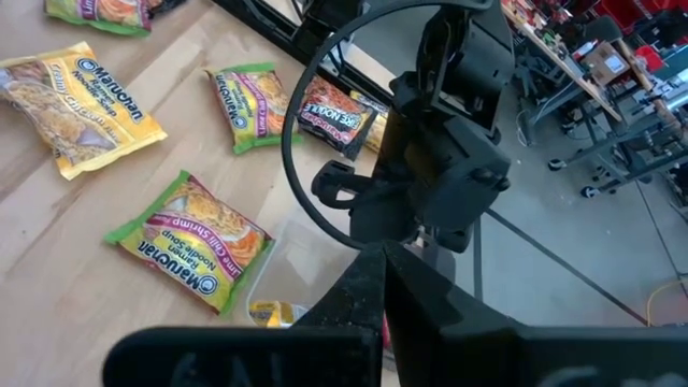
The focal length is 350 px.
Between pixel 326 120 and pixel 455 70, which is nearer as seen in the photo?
pixel 455 70

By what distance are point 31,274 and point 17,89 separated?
191 millimetres

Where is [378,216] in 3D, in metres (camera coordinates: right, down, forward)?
(0.032, 0.019, 0.331)

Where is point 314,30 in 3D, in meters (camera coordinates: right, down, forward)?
(-0.058, -0.312, 0.652)

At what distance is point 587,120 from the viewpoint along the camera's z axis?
3519 mm

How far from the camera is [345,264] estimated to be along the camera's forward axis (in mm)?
533

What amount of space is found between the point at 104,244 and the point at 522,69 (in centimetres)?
434.0

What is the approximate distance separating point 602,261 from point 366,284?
3.932 meters

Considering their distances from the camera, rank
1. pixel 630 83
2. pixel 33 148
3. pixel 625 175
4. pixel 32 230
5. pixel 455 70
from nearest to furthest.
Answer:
pixel 455 70 → pixel 32 230 → pixel 33 148 → pixel 630 83 → pixel 625 175

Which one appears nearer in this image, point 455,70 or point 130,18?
point 455,70

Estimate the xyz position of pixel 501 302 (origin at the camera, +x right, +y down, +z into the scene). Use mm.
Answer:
(943, 638, 2096)

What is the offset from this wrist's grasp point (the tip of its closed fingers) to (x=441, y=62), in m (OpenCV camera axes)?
(0.063, -0.122, 0.159)

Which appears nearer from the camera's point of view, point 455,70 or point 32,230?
point 455,70

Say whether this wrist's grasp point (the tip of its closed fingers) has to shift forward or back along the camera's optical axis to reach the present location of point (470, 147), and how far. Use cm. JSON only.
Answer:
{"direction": "forward", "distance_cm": 14.4}

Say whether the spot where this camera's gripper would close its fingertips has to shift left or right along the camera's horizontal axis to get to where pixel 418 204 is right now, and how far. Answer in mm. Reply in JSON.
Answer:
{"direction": "right", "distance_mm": 46}

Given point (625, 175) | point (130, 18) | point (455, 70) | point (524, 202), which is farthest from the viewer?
point (625, 175)

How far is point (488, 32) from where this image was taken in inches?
11.06

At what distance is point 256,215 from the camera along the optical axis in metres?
0.486

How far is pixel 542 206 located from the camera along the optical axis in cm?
299.2

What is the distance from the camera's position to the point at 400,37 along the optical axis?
292.2cm

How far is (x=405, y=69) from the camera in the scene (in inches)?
107.06

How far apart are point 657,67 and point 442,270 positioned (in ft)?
13.398

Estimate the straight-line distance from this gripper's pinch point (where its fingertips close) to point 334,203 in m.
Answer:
0.268

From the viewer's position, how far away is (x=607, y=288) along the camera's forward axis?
2.975 meters

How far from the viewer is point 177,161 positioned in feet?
1.497

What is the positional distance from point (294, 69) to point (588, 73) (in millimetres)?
3319

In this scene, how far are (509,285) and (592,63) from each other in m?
2.183
